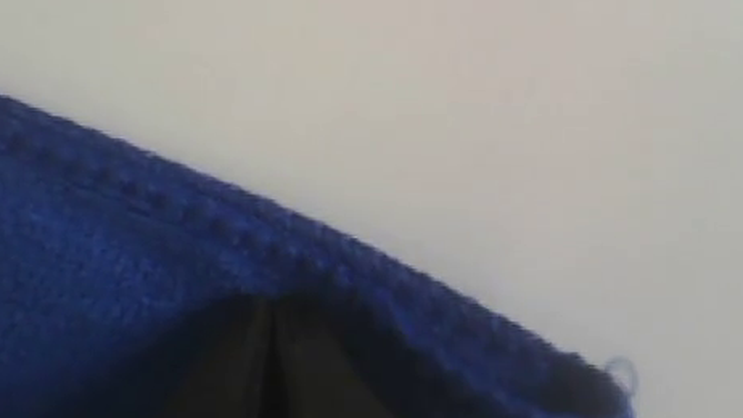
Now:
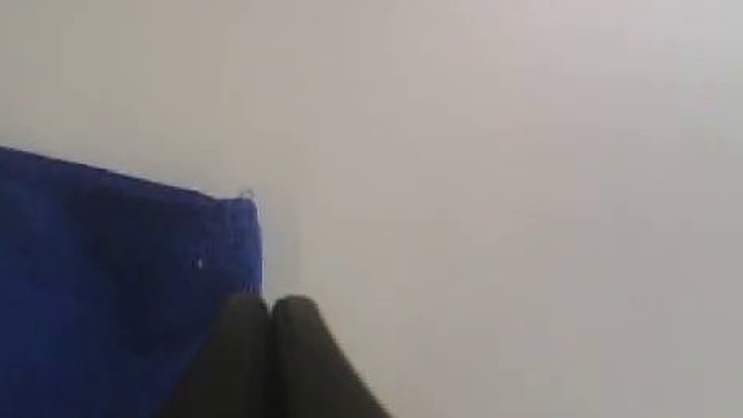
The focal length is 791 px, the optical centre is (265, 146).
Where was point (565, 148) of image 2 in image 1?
out of view
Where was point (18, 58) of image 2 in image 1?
[184, 25]
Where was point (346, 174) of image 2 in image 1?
[739, 300]
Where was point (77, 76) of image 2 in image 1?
[277, 65]
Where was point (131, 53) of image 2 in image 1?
[372, 33]
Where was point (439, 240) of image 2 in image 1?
out of view
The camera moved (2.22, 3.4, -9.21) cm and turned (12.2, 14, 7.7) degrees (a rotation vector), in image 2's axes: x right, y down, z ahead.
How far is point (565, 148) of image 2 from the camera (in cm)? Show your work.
Match in image 1: out of view, so can't triangulate
Depth by eye ~ 23.2 cm
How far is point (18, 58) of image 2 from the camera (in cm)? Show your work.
Match in image 1: (184, 25)
Lens distortion: small
With the camera's turn undone = (184, 25) rotated by (-12.2, -14, -7.7) degrees = (-24, 219)
Shift in y = 219 - 58 = 161 px
Pixels from centre = 219 - 146 = 73 px
Depth = (focal length * move down - pixels from centre * move ahead) / shift = (791 * 3.4 - 73 * (-9.21)) / 161 = (2689.4 - (-672.33)) / 161 = 3361.73 / 161 = 20.9 cm
